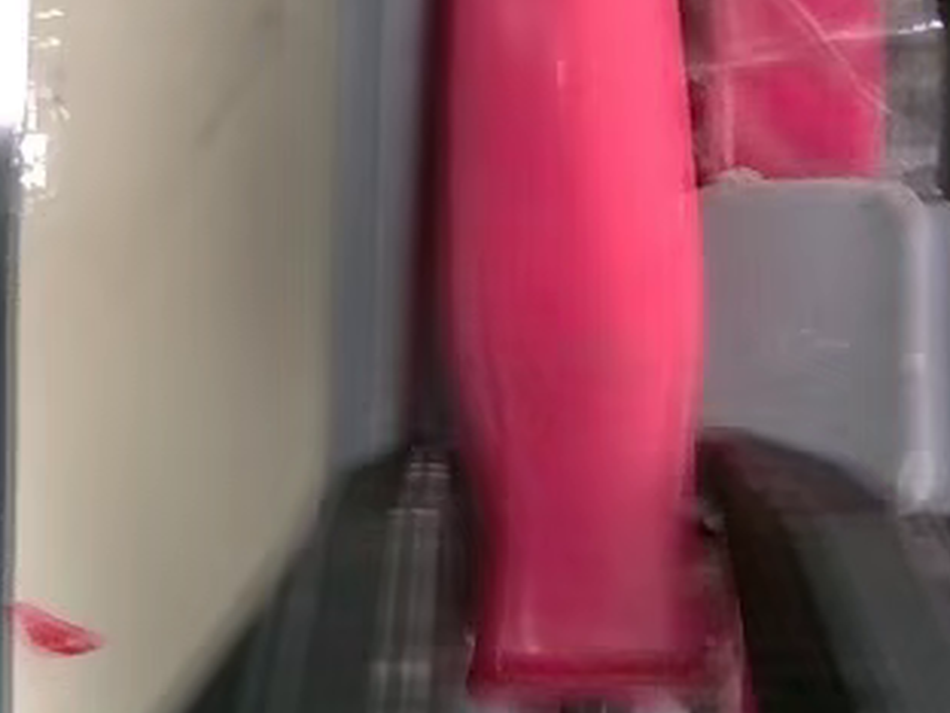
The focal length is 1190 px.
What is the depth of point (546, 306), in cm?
9.3
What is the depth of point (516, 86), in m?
0.096
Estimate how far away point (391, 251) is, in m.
0.098
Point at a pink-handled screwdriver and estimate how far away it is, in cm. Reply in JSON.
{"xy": [561, 193], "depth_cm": 9.4}
